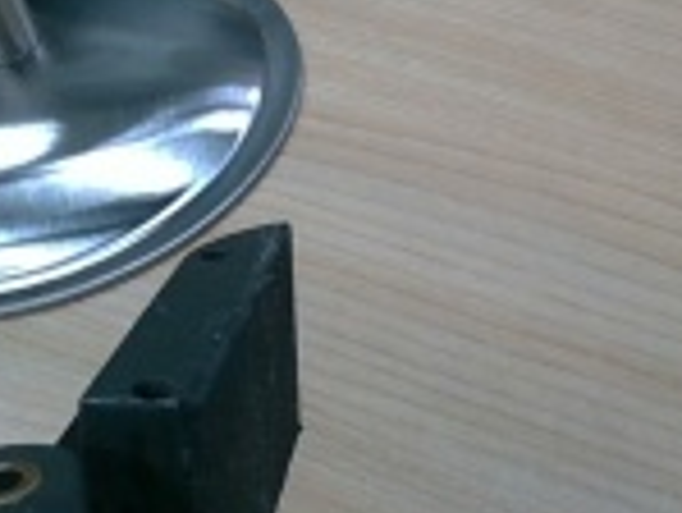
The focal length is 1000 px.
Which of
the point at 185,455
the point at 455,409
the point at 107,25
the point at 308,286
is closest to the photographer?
the point at 185,455

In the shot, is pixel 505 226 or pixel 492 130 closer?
pixel 505 226

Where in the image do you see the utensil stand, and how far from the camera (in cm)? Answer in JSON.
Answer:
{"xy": [20, 158], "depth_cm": 25.5}

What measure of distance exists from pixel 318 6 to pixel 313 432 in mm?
141

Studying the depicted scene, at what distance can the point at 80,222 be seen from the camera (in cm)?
24.4

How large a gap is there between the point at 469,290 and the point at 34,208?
106mm

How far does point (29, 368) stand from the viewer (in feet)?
0.73

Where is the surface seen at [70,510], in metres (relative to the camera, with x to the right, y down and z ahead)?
(-0.017, 0.017, 0.068)

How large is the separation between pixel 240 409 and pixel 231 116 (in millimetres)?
184

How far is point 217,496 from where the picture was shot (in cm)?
8.0

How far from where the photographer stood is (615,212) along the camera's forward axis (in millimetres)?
231

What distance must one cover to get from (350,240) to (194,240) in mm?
37

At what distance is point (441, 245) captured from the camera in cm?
23.1

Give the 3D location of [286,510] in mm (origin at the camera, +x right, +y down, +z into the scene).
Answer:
(-10, 49, 195)

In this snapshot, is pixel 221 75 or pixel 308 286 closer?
pixel 308 286

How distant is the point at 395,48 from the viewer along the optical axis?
0.28 metres

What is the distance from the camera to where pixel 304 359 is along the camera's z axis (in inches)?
8.51

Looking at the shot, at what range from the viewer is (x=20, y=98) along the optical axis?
0.863 ft
